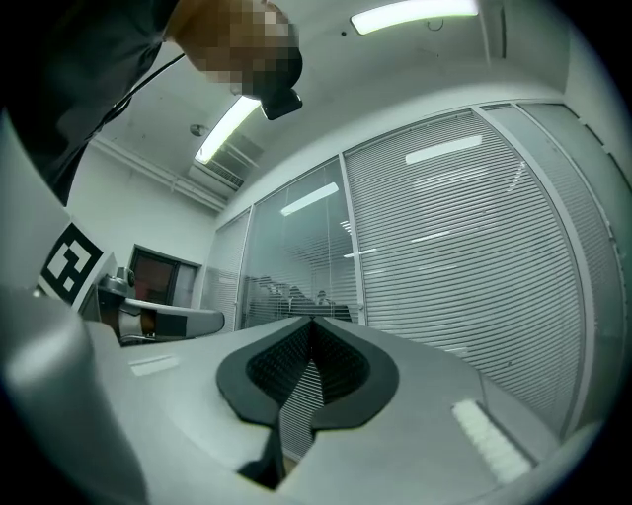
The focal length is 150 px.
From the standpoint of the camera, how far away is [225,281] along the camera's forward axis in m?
1.47

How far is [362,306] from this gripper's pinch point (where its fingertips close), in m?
0.60

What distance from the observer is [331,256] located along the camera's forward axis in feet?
2.74

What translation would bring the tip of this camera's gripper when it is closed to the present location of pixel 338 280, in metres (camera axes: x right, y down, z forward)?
(0.121, 0.114, 0.662)

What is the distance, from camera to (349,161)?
0.97m

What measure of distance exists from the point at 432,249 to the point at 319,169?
1006 millimetres

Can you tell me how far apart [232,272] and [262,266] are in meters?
0.51

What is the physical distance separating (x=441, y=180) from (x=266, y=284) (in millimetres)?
1283

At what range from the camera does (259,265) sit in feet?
3.95

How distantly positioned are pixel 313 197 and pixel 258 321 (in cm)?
102.0

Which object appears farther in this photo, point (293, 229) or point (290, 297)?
point (293, 229)

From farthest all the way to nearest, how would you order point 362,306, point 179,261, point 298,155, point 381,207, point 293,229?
point 179,261
point 298,155
point 293,229
point 381,207
point 362,306

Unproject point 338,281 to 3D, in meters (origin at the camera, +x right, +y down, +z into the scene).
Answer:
(0.113, 0.172, 0.768)

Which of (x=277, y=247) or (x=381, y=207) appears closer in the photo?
(x=381, y=207)

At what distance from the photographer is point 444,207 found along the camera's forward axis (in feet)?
1.77

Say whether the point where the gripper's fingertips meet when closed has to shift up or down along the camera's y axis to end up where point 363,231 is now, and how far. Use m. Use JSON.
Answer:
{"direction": "up", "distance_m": 0.147}

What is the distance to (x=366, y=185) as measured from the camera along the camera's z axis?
0.83m

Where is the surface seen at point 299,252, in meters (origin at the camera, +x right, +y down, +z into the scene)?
(-0.113, 0.027, 0.981)

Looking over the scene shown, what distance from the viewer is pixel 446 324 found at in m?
0.43

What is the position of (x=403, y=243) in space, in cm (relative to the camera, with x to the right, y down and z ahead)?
(39.8, -2.7, 62.7)

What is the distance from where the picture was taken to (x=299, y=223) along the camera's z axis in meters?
1.07

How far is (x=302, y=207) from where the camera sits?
1.11 metres

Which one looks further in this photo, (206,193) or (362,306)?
(206,193)

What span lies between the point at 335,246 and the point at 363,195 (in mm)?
344

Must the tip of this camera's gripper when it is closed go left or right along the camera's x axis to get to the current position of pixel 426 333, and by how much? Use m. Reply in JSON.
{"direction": "right", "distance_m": 0.440}

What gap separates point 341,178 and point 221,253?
1727mm

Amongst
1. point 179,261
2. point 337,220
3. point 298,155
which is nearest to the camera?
point 337,220
